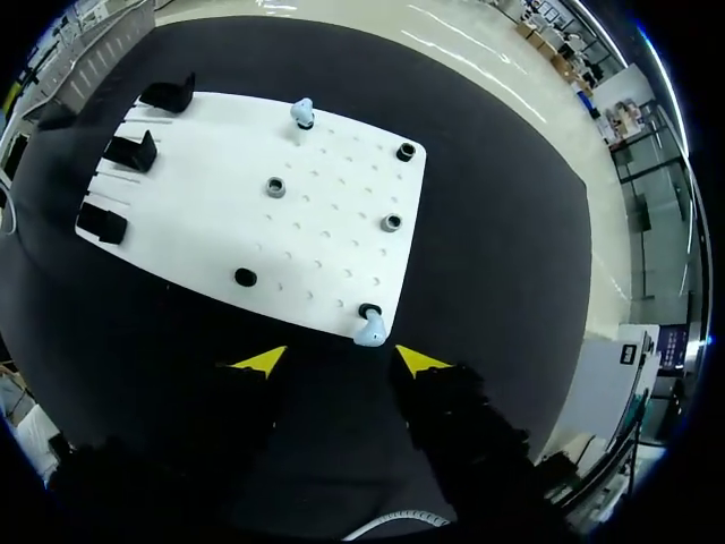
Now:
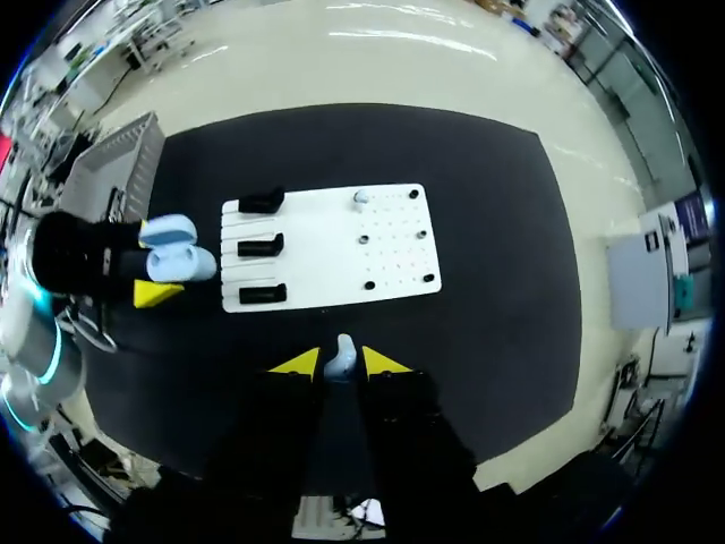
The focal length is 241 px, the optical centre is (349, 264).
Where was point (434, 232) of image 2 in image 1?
[415, 233]
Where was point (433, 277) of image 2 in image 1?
[379, 313]
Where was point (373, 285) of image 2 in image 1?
[252, 278]
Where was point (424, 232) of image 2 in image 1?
[396, 221]
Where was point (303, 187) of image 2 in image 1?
[238, 92]
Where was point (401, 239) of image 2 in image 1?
[348, 216]
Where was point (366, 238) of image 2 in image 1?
[280, 187]
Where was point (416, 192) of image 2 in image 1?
[410, 150]
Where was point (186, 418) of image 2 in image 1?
out of view
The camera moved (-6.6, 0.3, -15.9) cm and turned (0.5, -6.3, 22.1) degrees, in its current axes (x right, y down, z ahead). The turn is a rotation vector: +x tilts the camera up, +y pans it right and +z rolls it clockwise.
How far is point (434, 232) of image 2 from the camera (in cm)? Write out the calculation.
Same point in image 1: (415, 233)
Lens distortion: small
Without the rotation = (415, 233) rotated by (-0.5, 6.3, -22.1) degrees = (427, 206)
Parallax in y = 206 - 232 = -26 px
Pixels from centre = 206 - 264 = -58 px
Depth = (focal length * move down - pixels from centre * move ahead) / parallax = (241 * 0.3 - (-58) * (-15.9)) / (-26) = (72.3 - 922.2) / (-26) = -849.9 / (-26) = 32.7 cm
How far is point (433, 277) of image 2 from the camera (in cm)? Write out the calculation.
Same point in image 1: (379, 313)
Lens distortion: small
Without the rotation = (379, 313) rotated by (-0.5, 6.3, -22.1) degrees = (423, 296)
Parallax in y = 296 - 277 = 19 px
Pixels from centre = 296 - 264 = 32 px
Depth = (focal length * move down - pixels from centre * move ahead) / parallax = (241 * 0.3 - 32 * (-15.9)) / 19 = (72.3 - (-508.8)) / 19 = 581.1 / 19 = 30.6 cm
